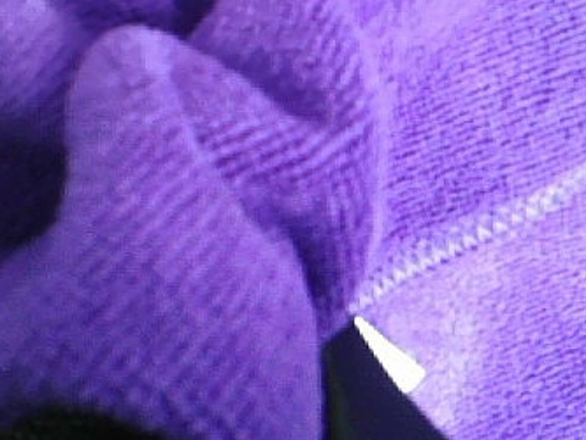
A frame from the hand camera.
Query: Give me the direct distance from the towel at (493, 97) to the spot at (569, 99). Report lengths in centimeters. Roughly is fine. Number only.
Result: 1
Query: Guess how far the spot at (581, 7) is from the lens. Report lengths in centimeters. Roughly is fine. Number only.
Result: 12
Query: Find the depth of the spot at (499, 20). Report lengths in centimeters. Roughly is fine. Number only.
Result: 12
